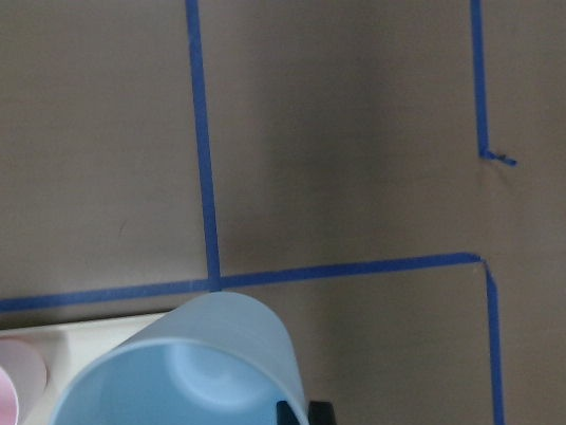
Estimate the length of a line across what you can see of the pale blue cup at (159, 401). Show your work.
Real size ~ 7.6 cm
Edges: (50, 424), (298, 374)
Apparent size = sqrt((298 - 50)**2 + (424 - 374)**2) = 253 px
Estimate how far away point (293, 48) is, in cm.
40.5
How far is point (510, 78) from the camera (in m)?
0.428
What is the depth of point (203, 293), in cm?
40.3
